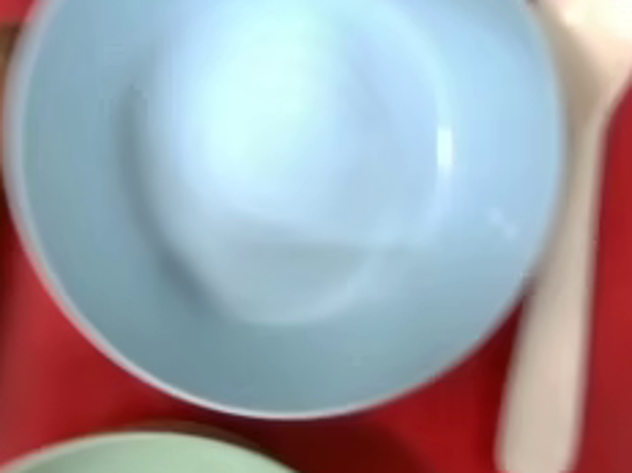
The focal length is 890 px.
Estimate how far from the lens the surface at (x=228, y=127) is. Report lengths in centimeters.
23.2
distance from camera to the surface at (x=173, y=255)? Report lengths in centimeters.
23.1
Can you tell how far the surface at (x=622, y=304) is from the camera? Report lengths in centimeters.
25.0
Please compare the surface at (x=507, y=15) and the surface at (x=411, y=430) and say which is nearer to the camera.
surface at (x=507, y=15)
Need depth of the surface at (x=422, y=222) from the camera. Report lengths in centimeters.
23.5
